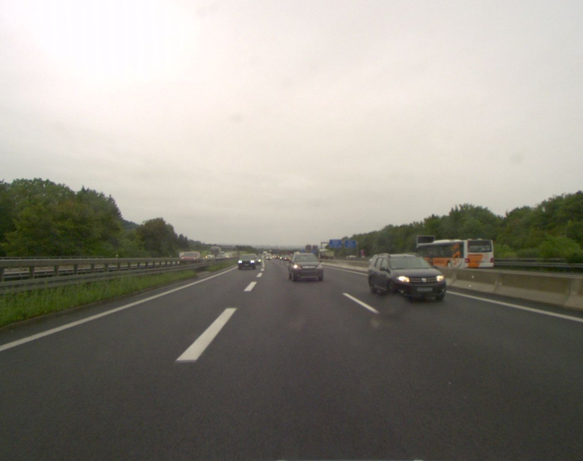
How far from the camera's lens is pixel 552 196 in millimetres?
79324

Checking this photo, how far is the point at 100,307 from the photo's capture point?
13862mm

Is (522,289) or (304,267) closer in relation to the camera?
(522,289)

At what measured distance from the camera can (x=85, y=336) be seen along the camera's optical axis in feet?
28.2

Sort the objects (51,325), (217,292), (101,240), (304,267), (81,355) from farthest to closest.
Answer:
(101,240) → (304,267) → (217,292) → (51,325) → (81,355)

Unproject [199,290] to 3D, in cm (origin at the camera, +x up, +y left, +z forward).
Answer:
(-293, 448, 1931)

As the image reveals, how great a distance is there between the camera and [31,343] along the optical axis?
7.99 meters

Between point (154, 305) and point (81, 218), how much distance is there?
47954mm

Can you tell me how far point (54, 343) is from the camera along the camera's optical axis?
25.9 feet

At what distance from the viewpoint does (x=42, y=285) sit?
11637 mm

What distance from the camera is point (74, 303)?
1264 centimetres

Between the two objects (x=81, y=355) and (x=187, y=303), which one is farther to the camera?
(x=187, y=303)

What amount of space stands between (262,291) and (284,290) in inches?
40.5

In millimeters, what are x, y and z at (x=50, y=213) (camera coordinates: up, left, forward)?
(2047, 32163, 53305)

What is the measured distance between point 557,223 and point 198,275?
69.2m

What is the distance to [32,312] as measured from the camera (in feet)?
33.3

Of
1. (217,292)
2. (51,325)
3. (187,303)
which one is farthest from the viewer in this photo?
(217,292)

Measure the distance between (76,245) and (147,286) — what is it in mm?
42397

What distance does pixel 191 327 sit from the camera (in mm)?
9474

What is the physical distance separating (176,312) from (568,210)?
77.6 m

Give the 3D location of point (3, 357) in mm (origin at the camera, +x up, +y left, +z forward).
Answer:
(-2254, 5099, 6893)

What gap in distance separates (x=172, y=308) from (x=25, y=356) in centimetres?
609

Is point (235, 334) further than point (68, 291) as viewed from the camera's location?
No
